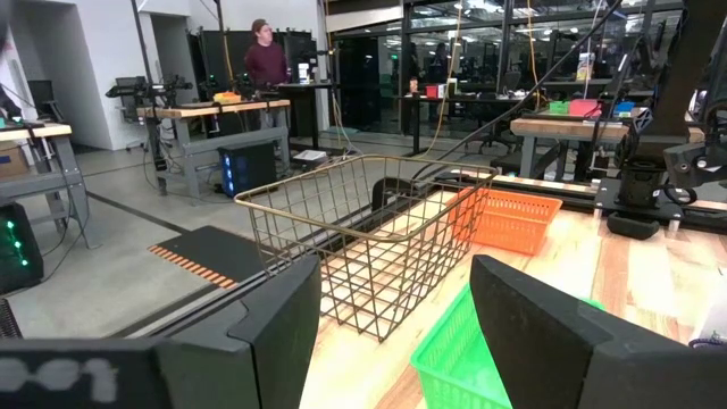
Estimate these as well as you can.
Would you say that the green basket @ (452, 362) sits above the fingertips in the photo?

No.

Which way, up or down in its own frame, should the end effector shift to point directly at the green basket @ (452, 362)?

It's down.

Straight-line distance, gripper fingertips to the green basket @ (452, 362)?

Estimated at 241 millimeters.

